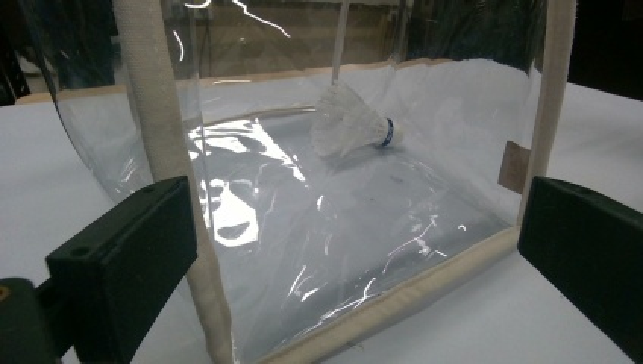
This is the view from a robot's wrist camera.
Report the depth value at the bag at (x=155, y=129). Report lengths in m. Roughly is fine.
0.08m
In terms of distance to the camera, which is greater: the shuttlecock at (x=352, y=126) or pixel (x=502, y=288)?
the shuttlecock at (x=352, y=126)
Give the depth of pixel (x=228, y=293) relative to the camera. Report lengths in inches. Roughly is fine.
7in
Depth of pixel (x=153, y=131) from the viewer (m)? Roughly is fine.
0.08m
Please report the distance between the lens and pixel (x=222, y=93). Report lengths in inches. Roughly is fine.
16in
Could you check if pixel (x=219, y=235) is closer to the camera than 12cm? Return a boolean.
false
